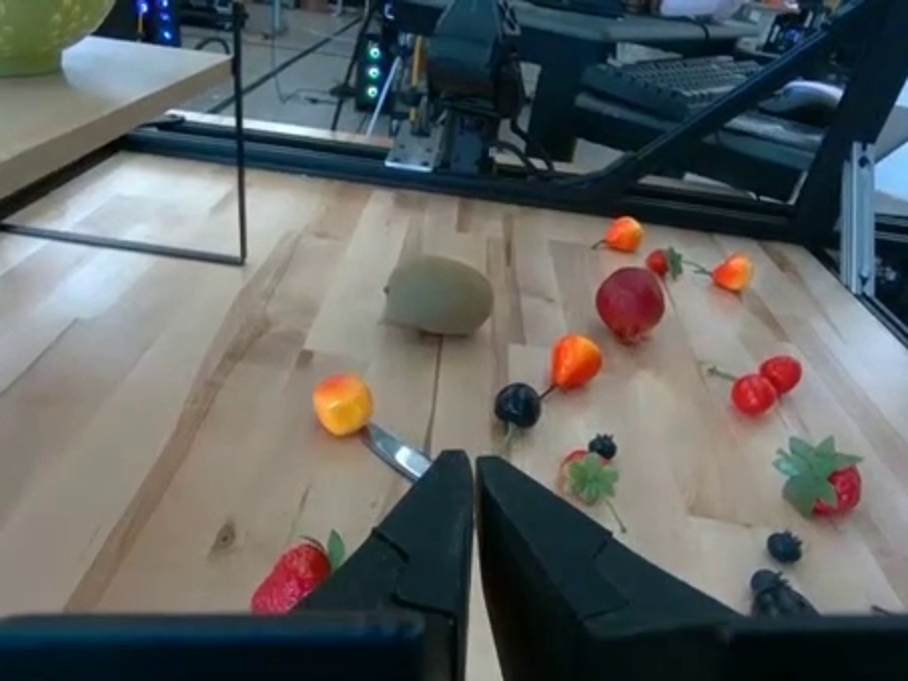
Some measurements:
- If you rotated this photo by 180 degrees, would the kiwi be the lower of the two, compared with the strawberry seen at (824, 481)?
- Yes
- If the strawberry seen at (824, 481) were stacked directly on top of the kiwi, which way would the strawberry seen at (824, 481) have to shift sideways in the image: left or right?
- Left
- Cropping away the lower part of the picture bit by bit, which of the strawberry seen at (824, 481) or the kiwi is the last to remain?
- The kiwi
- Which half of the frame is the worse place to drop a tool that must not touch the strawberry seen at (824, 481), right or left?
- Right
